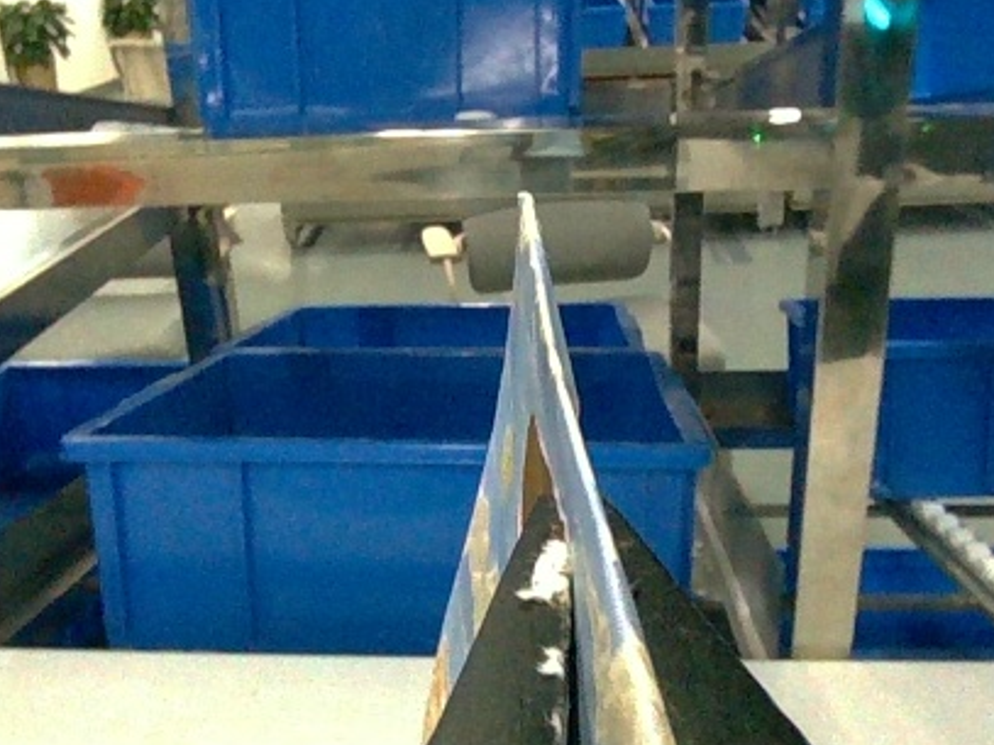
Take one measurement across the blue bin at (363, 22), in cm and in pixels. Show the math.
Physical size ≈ 32.0 cm
Edge pixels: (195, 34), (577, 9)
Size in pixels = √((577 − 195)² + (34 − 9)²) = 383 px
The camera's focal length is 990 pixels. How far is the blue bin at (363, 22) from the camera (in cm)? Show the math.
Depth = focal length × physical size / size in pixels = 990 × 32.0 / 383 = 82.7 cm
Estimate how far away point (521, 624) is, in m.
0.076
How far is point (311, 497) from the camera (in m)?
0.699
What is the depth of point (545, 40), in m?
0.804
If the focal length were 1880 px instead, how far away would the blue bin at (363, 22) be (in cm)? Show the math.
Depth = focal length × physical size / size in pixels = 1880 × 32.0 / 383 = 157.1 cm
